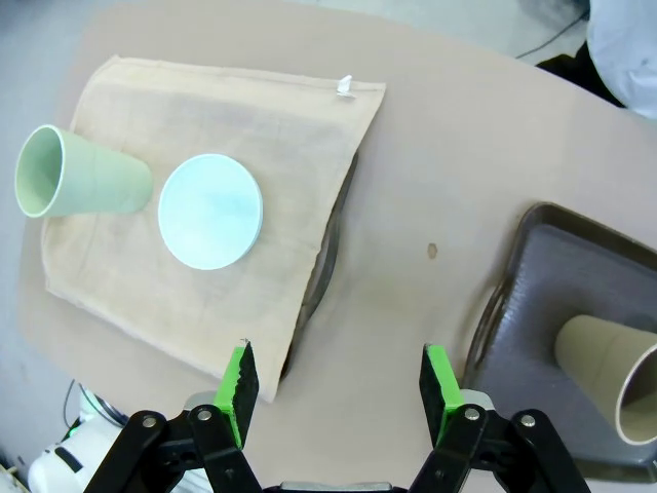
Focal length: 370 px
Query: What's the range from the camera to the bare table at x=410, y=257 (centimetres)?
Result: 36.7 cm
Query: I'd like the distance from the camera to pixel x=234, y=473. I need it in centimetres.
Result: 7.8 cm
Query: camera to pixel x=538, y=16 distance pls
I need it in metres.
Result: 1.004 m
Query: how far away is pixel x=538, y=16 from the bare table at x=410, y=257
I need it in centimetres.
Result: 130.7 cm
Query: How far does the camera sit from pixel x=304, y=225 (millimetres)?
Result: 387 mm
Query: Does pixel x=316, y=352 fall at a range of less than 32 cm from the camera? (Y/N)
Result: N
